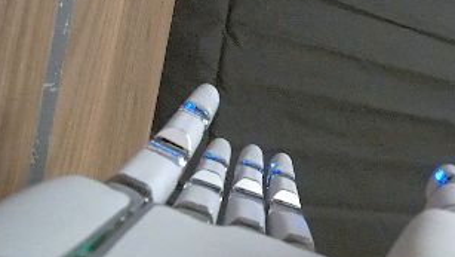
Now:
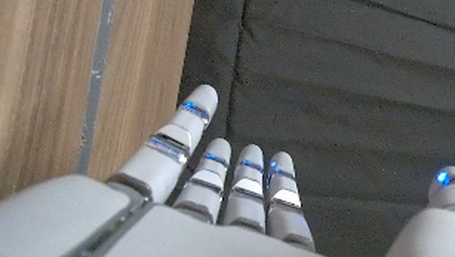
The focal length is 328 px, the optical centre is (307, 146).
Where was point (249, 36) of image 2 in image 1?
[234, 43]
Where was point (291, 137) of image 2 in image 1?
[277, 145]
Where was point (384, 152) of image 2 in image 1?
[371, 160]
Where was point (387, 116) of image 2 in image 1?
[374, 124]
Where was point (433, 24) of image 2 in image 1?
[421, 32]
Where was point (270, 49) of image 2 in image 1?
[255, 56]
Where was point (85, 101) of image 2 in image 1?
[36, 116]
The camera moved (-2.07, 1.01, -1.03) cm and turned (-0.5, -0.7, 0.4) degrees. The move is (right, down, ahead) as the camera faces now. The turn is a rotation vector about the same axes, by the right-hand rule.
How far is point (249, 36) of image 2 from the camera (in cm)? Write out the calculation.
In image 1: (234, 43)
Lens distortion: small, but non-square pixels can throw off triangulation
Estimated depth ≈ 60.6 cm
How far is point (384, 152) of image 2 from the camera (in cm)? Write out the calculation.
In image 1: (371, 160)
Lens distortion: small
Corrected for the turn = (371, 160) rotated by (0.5, 0.7, -0.4) degrees = (375, 157)
Parallax in x = 375 - 384 = -9 px, too small to triangulate
Estimated depth ≈ 70.9 cm
